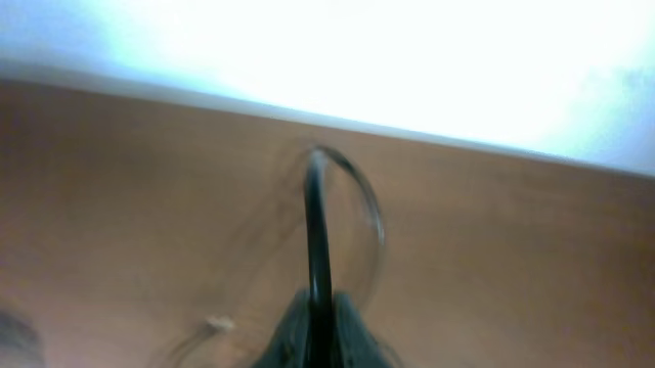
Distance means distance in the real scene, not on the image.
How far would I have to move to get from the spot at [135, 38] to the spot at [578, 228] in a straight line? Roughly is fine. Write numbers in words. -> Thirty-three inches.
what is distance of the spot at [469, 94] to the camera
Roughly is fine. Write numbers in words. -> Twenty-one inches.
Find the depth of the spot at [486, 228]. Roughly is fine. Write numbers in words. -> Twenty-two inches.
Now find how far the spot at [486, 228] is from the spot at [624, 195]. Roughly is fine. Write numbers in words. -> Eleven inches.
